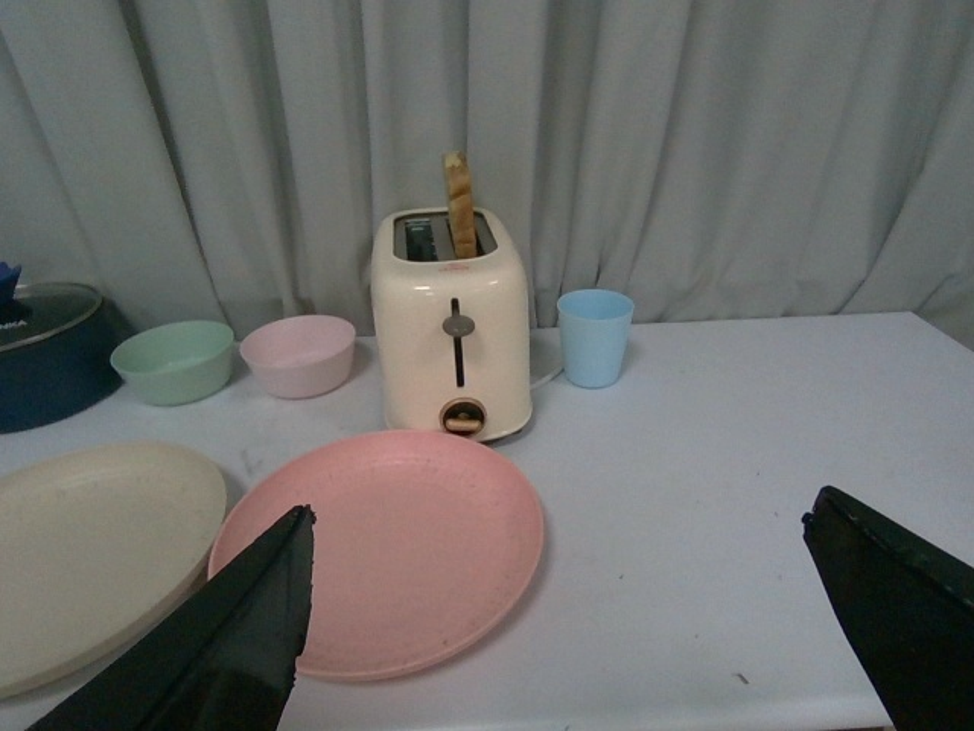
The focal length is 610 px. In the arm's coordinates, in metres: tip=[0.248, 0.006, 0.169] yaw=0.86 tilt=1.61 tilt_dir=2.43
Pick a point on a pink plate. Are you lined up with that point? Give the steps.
Pink plate: at (388, 549)
Spot straight below the gripper: below the picture
Error right in the picture ~ -0.089 m
Error up in the picture ~ 0.256 m
Picture right, in the arm's axes = (cos(yaw), sin(yaw)) = (cos(0.86), sin(0.86)) = (0.652, 0.758)
Picture up, in the arm's axes = (-sin(yaw), cos(yaw)) = (-0.758, 0.652)
Move = error right * picture right + error up * picture up = -0.089 * (0.652, 0.758) + 0.256 * (-0.758, 0.652) = (-0.252, 0.099) m
New position = tip + move = (0.248, 0.006) + (-0.252, 0.099) = (-0.004, 0.105) m
Distance to move = sqrt((-0.252)**2 + 0.099**2) = 0.271 m
Lined up (within 0.02 m)? 0.271 >= 0.02, so no
